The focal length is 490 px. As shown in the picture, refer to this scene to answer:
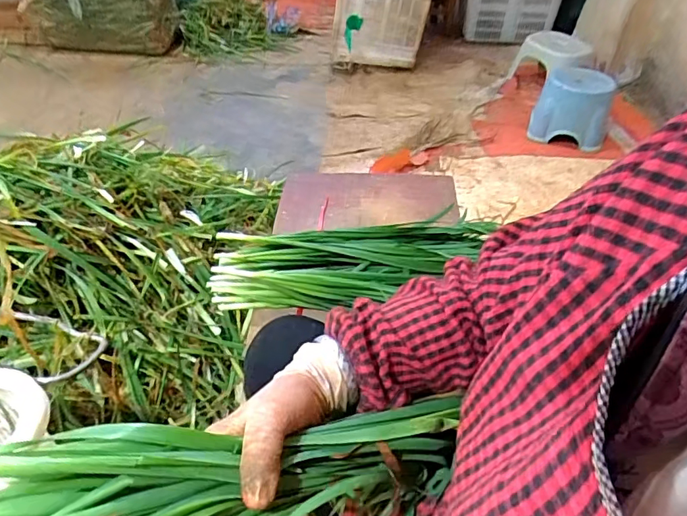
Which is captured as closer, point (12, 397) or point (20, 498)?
point (20, 498)

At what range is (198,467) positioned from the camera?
0.287 m

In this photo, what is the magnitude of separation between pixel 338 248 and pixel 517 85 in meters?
1.764

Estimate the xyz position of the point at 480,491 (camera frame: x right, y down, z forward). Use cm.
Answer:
(7.5, 12.8, 26.7)

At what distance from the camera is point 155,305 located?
876mm

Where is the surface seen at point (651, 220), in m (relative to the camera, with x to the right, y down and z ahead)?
(0.145, -0.018, 0.229)

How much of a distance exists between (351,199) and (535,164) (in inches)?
38.11

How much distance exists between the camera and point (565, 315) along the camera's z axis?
25.8 cm

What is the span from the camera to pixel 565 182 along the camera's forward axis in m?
1.606

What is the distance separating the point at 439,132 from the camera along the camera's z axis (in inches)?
74.42

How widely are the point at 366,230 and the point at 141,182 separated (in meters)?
0.462

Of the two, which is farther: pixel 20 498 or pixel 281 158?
pixel 281 158

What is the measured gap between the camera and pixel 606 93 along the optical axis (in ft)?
5.703

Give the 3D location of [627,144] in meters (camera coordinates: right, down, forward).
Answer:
(1.099, -0.439, 1.882)

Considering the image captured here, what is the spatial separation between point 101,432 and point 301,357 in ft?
0.497

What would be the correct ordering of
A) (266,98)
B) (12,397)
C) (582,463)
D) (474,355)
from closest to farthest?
(582,463), (474,355), (12,397), (266,98)

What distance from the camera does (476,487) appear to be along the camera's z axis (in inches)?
10.77

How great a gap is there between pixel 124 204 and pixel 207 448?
2.373ft

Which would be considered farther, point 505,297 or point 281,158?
point 281,158

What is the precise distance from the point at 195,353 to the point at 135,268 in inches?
7.40

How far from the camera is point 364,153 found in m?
1.849

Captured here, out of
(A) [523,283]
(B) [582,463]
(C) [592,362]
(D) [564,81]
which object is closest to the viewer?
(B) [582,463]

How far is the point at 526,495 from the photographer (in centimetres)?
22.4
